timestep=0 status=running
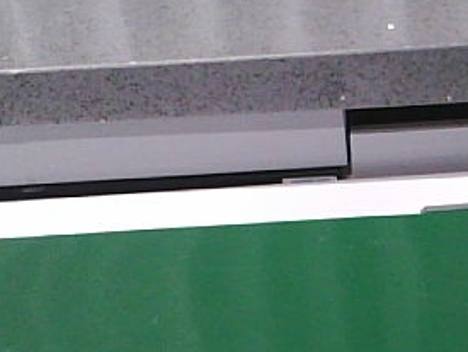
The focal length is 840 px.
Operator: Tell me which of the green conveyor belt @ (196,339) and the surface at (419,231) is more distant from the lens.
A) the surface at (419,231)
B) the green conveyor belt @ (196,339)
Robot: A
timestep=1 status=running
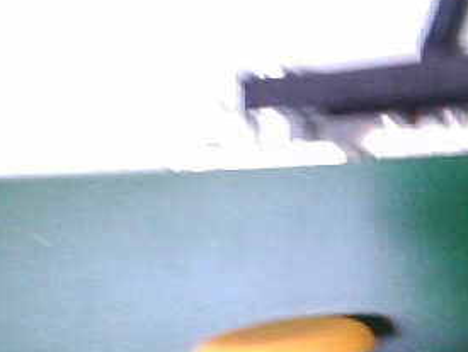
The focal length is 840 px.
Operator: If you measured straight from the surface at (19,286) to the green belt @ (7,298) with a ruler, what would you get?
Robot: 0.004 m.
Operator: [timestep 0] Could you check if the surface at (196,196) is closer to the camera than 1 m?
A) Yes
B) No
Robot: A
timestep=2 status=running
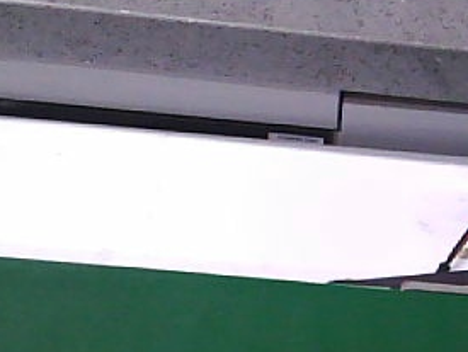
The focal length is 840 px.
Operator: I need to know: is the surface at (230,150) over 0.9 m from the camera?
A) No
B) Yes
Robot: A
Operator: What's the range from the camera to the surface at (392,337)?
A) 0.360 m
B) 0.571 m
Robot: A
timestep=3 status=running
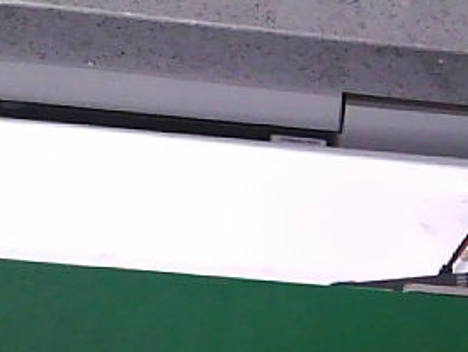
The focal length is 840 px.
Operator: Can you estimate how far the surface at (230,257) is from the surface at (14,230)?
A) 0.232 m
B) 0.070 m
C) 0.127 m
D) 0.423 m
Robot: C
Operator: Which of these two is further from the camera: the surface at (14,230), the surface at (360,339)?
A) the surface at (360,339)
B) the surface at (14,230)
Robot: B
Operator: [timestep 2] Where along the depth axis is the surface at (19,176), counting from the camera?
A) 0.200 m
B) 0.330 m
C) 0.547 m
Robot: C
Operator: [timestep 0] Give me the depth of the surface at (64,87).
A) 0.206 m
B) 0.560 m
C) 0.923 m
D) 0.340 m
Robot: B
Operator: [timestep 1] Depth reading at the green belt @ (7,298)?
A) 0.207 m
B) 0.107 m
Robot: A
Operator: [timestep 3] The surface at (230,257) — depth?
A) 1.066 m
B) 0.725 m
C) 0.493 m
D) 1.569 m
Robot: C
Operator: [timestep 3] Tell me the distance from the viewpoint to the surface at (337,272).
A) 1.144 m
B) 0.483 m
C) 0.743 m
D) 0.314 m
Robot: B
